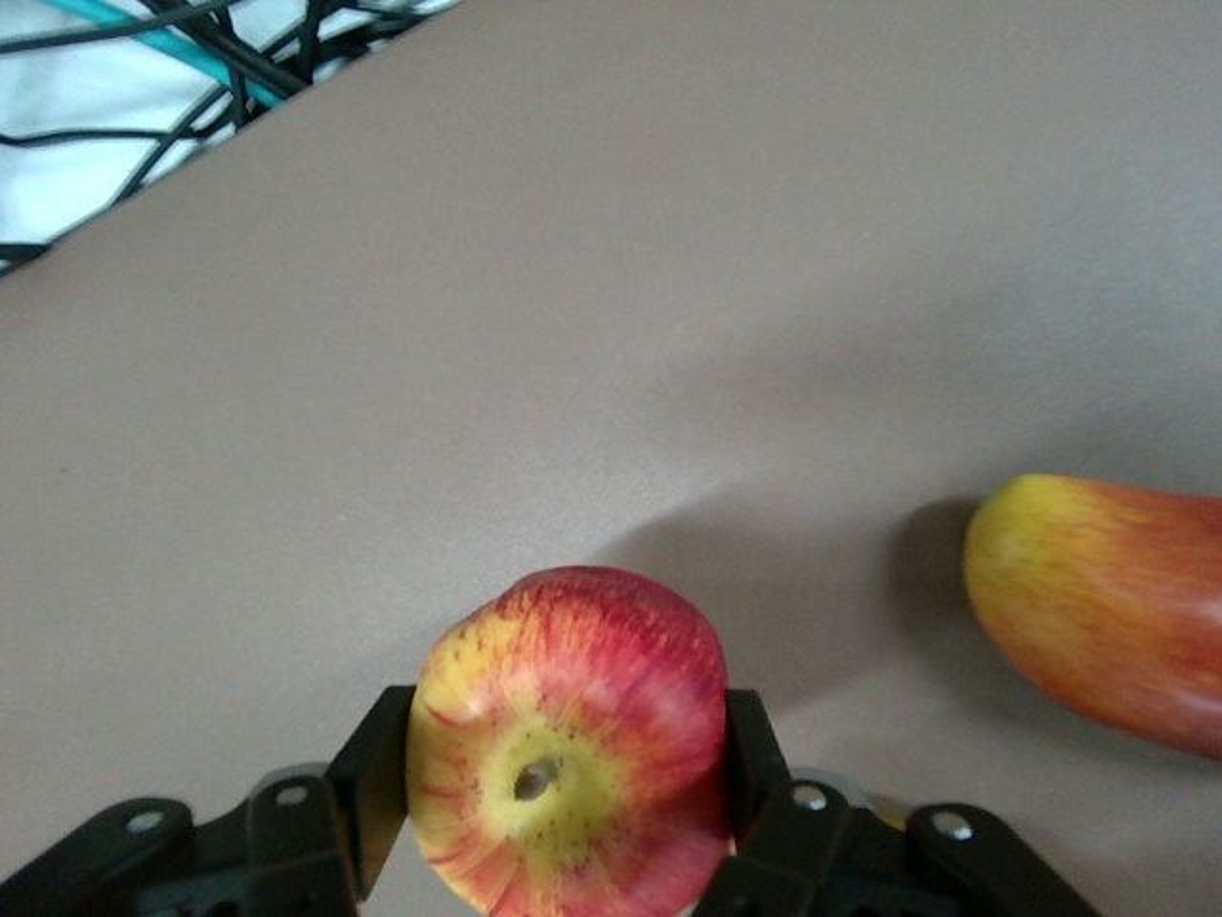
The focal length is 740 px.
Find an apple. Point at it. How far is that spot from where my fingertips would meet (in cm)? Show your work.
Where the fingertips would meet: at (570, 746), depth ≈ 16.4 cm
Apple: at (566, 721), depth ≈ 13.4 cm
Ahead = object depth - fingertip depth = 13.4 - 16.4 = -3.0 cm
Right of the fingertips ≈ 0.1 cm
Down from the fingertips ≈ -1.6 cm
Distance = √(ahead² + right² + down²) = √((-3.0)² + 0.1² + (-1.6)²) = 3.4 cm
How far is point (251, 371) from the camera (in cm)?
27.0
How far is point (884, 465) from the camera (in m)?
0.23
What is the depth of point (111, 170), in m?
0.28
